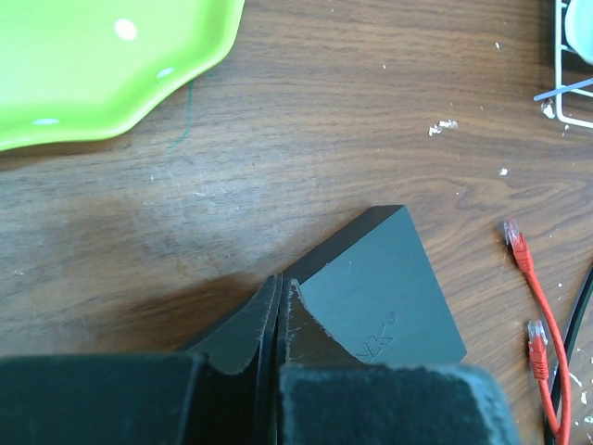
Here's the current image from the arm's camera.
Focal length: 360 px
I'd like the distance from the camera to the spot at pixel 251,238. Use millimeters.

The camera sees the spot at pixel 251,238 at a depth of 170 mm.

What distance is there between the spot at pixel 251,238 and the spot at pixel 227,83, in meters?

The real-world distance between the spot at pixel 251,238 and the spot at pixel 227,83 is approximately 0.072 m.

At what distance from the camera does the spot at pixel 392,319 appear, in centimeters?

Seen from the camera, the spot at pixel 392,319 lies at a depth of 17.5 cm.

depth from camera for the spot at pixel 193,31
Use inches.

From where the picture was taken, the spot at pixel 193,31 is about 5.7 in away.

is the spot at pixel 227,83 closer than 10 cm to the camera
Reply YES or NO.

NO.

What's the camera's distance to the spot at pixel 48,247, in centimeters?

From where the picture was taken, the spot at pixel 48,247 is about 13.2 cm away.

